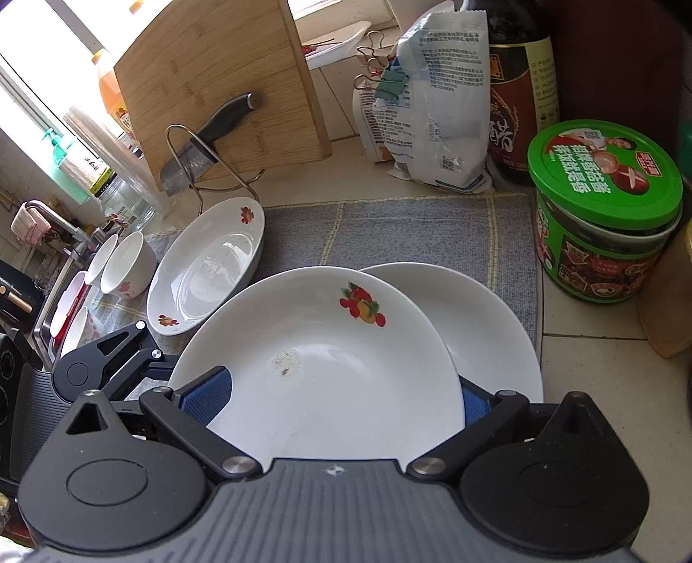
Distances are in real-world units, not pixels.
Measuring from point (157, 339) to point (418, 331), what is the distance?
32.7 centimetres

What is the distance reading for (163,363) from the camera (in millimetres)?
190

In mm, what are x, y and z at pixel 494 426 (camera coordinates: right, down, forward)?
(39, 33, 68)

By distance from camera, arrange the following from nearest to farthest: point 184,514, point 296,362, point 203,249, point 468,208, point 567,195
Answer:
1. point 184,514
2. point 567,195
3. point 296,362
4. point 468,208
5. point 203,249

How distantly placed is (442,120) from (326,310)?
16.8 centimetres

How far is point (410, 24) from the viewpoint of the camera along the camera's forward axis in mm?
225

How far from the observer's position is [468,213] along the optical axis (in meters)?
0.240

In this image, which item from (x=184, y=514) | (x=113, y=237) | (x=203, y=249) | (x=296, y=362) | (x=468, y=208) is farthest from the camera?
(x=113, y=237)

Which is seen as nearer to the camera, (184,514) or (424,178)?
(184,514)

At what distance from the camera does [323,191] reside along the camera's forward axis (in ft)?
1.122

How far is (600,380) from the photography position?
13.6 cm

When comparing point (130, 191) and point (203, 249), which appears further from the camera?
point (130, 191)

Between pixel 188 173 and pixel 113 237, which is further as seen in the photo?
pixel 113 237

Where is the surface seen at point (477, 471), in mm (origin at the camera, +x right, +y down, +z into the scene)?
(27, 34, 50)

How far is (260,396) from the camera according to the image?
6.52 inches

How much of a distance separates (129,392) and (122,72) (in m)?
0.481

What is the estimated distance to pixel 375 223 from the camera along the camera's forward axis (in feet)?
0.921

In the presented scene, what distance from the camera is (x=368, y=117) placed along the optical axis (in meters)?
0.285

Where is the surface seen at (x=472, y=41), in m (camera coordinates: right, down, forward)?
(0.085, -0.157, 0.141)

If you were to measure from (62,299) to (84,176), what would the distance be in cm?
40.1

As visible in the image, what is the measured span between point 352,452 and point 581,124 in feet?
0.783

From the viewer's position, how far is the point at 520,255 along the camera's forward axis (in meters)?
0.200

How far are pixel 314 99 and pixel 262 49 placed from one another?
0.242 ft
